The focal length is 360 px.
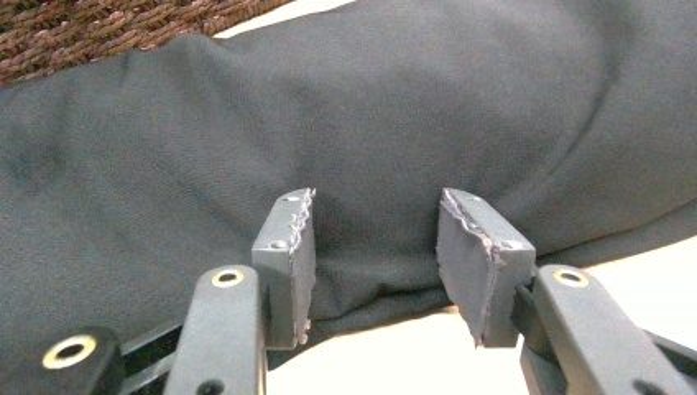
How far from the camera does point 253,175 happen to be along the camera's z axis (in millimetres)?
102

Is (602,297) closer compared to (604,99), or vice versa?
(602,297)

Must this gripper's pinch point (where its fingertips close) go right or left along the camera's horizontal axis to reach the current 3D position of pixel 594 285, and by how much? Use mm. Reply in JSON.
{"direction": "right", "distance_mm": 35}

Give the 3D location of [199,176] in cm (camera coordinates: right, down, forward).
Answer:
(-4.8, -0.7, 11.6)

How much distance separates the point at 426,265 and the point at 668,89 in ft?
0.284

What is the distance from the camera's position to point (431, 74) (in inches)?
4.59

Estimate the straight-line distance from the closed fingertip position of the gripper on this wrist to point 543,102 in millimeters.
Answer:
71

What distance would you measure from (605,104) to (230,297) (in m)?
0.135

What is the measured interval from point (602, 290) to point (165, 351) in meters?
0.078

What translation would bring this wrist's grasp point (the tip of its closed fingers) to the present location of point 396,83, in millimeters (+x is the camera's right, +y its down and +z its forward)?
(8, -45, 8)

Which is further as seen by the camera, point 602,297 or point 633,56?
point 633,56

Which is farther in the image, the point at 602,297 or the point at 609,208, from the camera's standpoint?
the point at 609,208

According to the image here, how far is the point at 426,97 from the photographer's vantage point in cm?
11.1

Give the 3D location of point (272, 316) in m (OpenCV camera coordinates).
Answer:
(-0.015, 0.024, 0.072)

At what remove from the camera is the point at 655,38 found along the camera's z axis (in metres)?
0.104

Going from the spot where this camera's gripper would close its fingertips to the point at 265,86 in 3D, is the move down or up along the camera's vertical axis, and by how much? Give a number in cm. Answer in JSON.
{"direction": "up", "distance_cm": 3.9}

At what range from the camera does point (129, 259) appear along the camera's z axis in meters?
0.099

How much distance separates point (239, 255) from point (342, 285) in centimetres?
3.1

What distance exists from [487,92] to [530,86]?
0.56 inches

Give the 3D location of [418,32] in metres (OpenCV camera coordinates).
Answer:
(0.023, -0.054, 0.116)

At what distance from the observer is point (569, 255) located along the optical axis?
0.396 ft

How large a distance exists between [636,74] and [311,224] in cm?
10.3

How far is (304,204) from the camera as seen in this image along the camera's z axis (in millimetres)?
91

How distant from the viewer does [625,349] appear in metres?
0.050

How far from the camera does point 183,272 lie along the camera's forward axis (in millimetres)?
99
